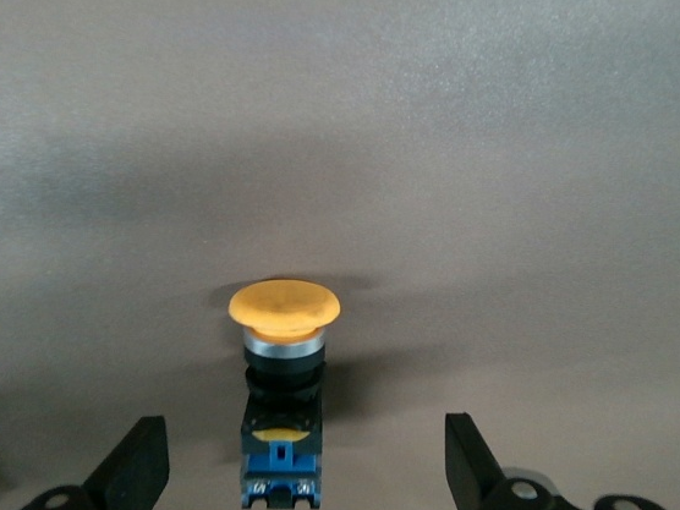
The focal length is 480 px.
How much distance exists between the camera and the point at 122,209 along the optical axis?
17.6cm

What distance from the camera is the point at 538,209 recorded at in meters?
0.18

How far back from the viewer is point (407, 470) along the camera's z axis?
0.21 meters

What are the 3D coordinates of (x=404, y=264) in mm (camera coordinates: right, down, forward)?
(25, 4, 188)

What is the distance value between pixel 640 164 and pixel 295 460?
172 mm

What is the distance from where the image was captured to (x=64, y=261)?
7.08 inches

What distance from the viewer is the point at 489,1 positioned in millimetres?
163

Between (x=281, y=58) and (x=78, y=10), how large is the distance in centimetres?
6.9

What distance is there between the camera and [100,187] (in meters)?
0.17

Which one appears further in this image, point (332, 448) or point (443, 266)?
point (332, 448)

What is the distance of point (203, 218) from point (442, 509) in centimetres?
17.2

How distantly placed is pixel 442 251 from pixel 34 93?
0.16 m

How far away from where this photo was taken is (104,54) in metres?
0.16

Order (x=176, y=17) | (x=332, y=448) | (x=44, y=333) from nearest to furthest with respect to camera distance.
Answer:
(x=176, y=17)
(x=44, y=333)
(x=332, y=448)

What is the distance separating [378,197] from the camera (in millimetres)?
180

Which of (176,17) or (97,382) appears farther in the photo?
(97,382)

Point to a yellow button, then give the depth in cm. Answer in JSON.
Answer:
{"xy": [288, 305], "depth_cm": 16.4}

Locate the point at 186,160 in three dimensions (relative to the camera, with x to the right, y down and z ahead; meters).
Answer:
(-0.056, -0.034, 0.172)
